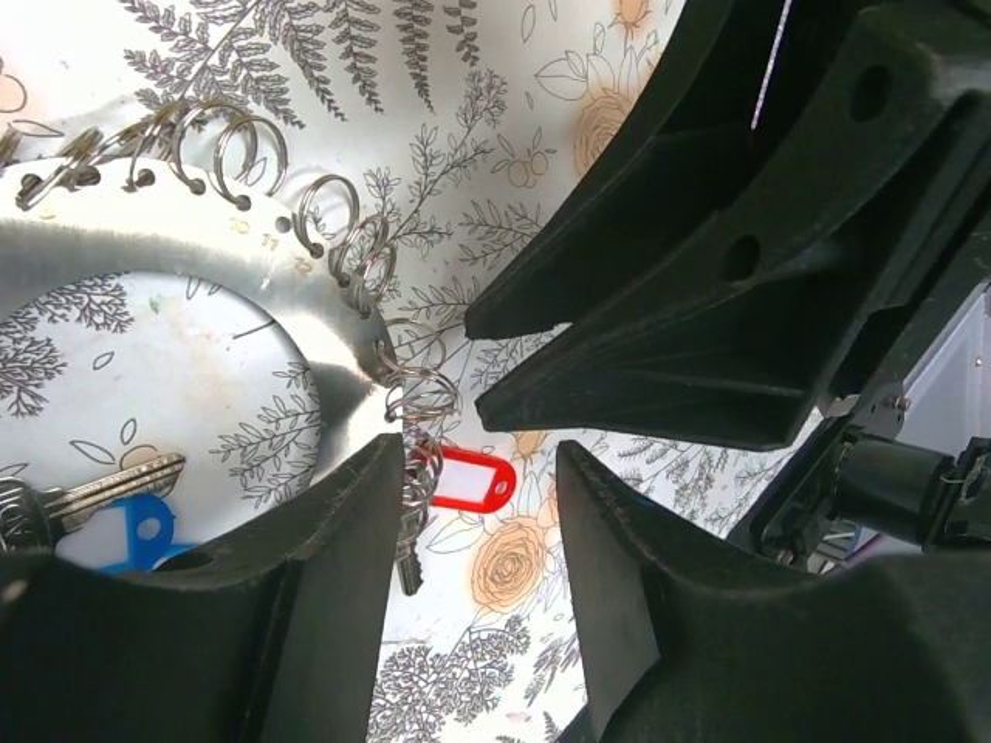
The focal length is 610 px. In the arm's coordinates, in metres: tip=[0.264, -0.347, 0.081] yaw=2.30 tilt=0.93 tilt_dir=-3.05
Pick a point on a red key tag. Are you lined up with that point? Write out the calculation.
Red key tag: pixel (476, 483)
Spot straight below the gripper: (363, 406)
Gap right in the image ≈ 0.046 m
Gap up in the image ≈ -0.036 m
Image right, in the arm's axes = (cos(yaw), sin(yaw)) = (cos(2.30), sin(2.30)) = (-0.666, 0.746)
Image up, in the arm's axes = (-sin(yaw), cos(yaw)) = (-0.746, -0.666)
Move = gap right · image right + gap up · image up = 0.046 · (-0.666, 0.746) + (-0.036) · (-0.746, -0.666) = (-0.004, 0.058) m
Target = tip + move = (0.264, -0.347) + (-0.004, 0.058) = (0.260, -0.289) m
Distance to move = √((-0.004)² + 0.058²) = 0.058 m
Lined up (within 0.02 m)? 0.058 ≥ 0.02, so no
